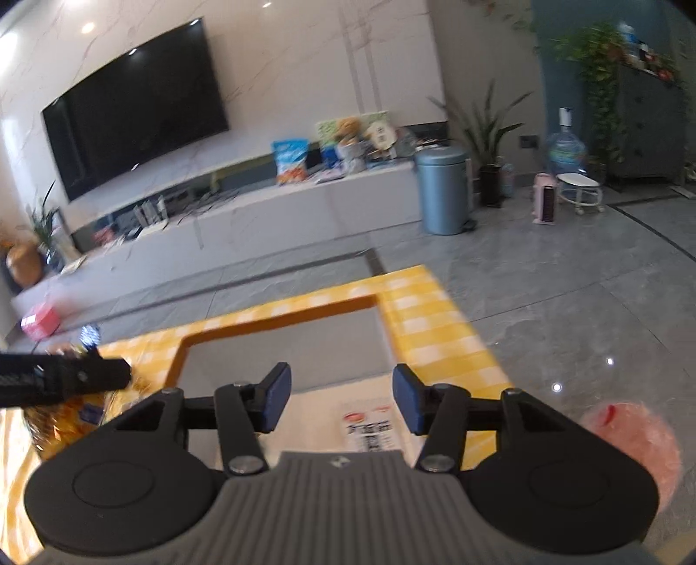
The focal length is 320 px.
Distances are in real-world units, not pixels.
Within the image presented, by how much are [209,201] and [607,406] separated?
1935mm

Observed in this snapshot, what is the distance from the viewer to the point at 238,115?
149.9 centimetres

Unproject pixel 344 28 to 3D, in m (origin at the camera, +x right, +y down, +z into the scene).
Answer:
(0.008, -1.398, 1.300)

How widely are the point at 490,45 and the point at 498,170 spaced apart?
2.678 ft

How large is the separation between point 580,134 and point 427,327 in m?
2.251

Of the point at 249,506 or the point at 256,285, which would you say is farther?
the point at 256,285

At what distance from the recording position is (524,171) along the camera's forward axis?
1.816 metres

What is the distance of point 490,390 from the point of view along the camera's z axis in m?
0.315

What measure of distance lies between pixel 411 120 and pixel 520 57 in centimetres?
89.8

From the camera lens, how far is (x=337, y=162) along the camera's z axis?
66.00 inches

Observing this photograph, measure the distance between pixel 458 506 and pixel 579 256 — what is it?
1.460 m

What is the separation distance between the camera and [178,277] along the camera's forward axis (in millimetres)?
1680

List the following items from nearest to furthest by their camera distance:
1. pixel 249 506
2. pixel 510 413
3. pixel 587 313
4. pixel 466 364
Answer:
pixel 249 506 < pixel 510 413 < pixel 466 364 < pixel 587 313

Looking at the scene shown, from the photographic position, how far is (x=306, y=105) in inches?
59.89

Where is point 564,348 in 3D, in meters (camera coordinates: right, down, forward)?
(0.646, 0.159, 0.782)

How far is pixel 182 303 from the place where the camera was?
4.823ft

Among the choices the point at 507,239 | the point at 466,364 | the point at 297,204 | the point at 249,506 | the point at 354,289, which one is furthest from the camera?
the point at 297,204

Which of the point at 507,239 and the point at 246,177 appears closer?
the point at 507,239

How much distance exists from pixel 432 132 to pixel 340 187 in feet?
2.202

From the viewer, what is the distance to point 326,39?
1.326 meters

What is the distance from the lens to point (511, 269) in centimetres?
115.1

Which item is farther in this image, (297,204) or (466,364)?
(297,204)

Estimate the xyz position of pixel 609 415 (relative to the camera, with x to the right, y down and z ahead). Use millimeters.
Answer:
(438, 201, 374)
